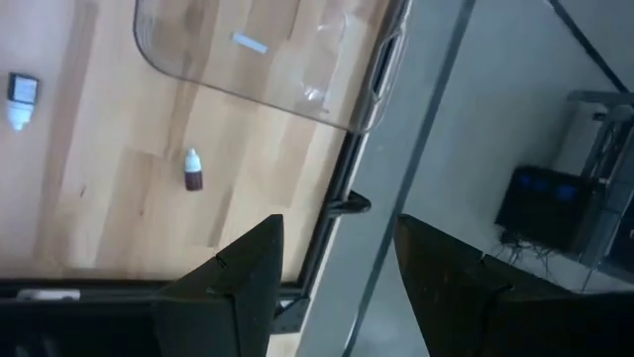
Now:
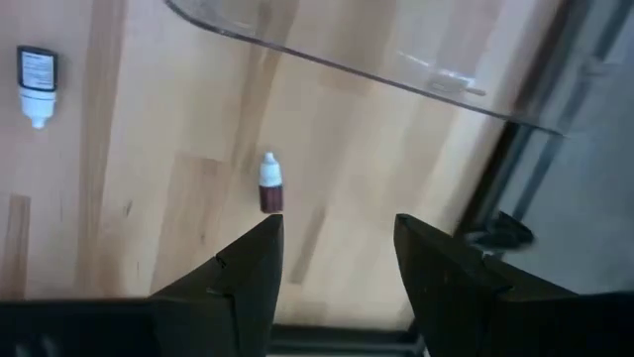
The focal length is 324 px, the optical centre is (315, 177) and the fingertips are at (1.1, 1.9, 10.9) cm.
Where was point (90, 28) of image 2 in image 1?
[63, 63]
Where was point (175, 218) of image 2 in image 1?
[120, 198]
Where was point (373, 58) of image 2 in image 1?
[259, 89]
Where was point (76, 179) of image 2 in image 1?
[42, 170]
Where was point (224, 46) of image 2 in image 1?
[160, 78]
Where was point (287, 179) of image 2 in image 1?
[205, 167]
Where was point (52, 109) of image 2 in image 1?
[30, 117]
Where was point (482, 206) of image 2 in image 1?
[337, 185]
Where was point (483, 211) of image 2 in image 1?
[338, 188]
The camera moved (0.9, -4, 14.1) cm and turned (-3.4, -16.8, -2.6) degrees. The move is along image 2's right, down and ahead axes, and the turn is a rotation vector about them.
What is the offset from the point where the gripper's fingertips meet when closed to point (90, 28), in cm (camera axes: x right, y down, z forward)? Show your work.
Same point in image 1: (63, 63)
Lens distortion: small
Corrected for the turn = (63, 63) rotated by (3.4, 16.8, 2.6) degrees = (191, 53)
Shift in x = 191 - 90 = 101 px
Pixels from centre = 191 - 315 = -124 px
Depth = (focal length · move right - pixels from centre · move ahead) / shift = (324 · 0.9 - (-124) · 14.1) / 101 = (291.6 - (-1748.4)) / 101 = 2040 / 101 = 20.2 cm
Right of the camera ≈ -14.2 cm
Down from the camera ≈ -9.4 cm
Offset = (right, down, depth) - fingertips = (-14.2, -9.4, 20.2) - (1.1, 1.9, 10.9) = (-15.3, -11.3, 9.3) cm
Between the fingers? no
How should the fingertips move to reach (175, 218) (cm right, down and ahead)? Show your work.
Same point in image 1: (120, 198)
Lens distortion: small
Corrected for the turn = (120, 198) rotated by (3.4, 16.8, 2.6) degrees = (233, 171)
Shift in x = 233 - 175 = 58 px
Pixels from centre = 233 - 315 = -82 px
Depth = (focal length · move right - pixels from centre · move ahead) / shift = (324 · 0.9 - (-82) · 14.1) / 58 = (291.6 - (-1156.2)) / 58 = 1447.8 / 58 = 25.0 cm
Right of the camera = (x - centre x) · depth / focal length = (175 - 315) · 25.0 / 324 = -10.8 cm
Down from the camera = (y - centre y) · depth / focal length = (218 - 177) · 25.0 / 324 = 3.2 cm
Offset = (right, down, depth) - fingertips = (-10.8, 3.2, 25.0) - (1.1, 1.9, 10.9) = (-11.9, 1.3, 14.1) cm
Between the fingers? no
